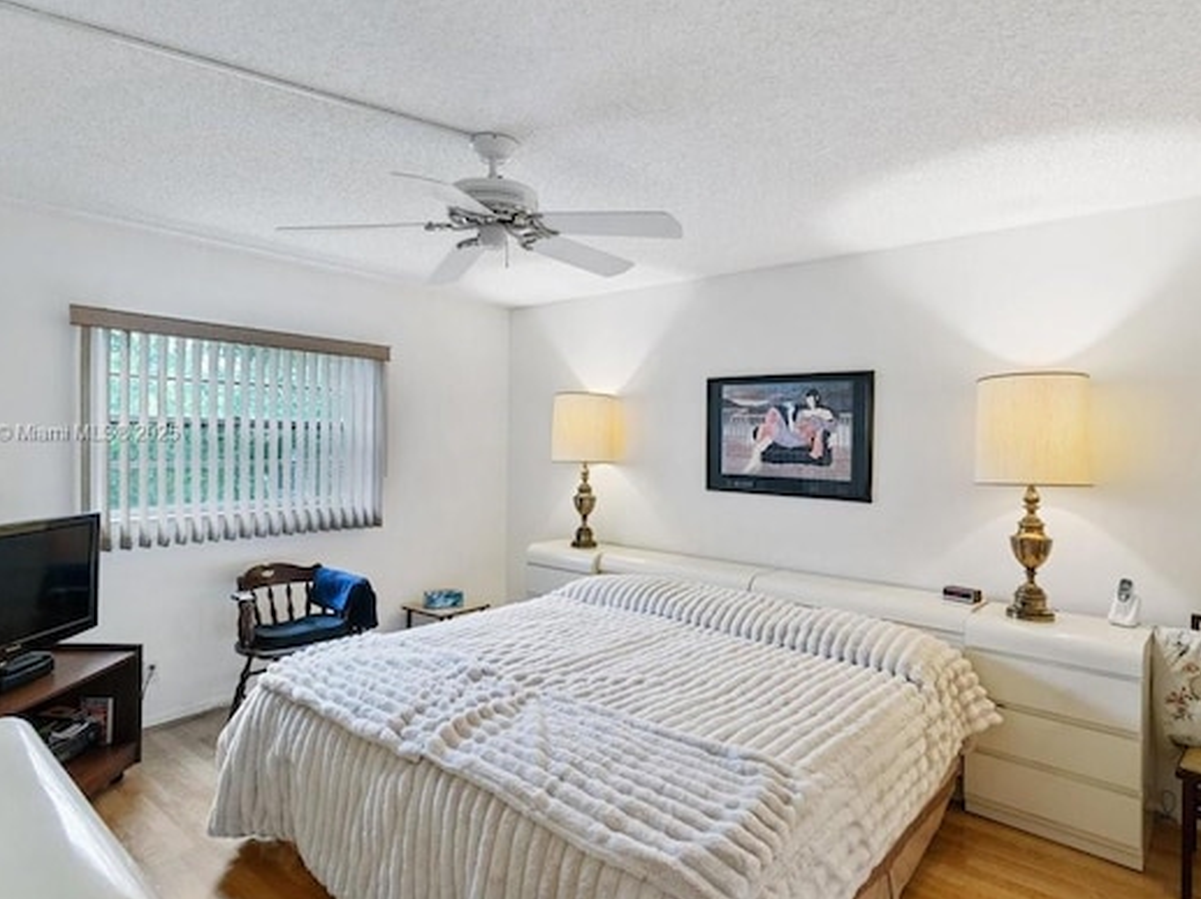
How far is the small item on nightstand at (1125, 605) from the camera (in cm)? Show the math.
Edge pixels: (1129, 578), (1121, 626)
Actual size ≈ 18.1 cm
Apparent size = √((1129 − 1121)² + (626 − 578)²) = 49 px
Focal length ≈ 700 px
Distance from the camera = focal length × actual size / apparent size = 700 × 18.1 / 49 = 258.6 cm
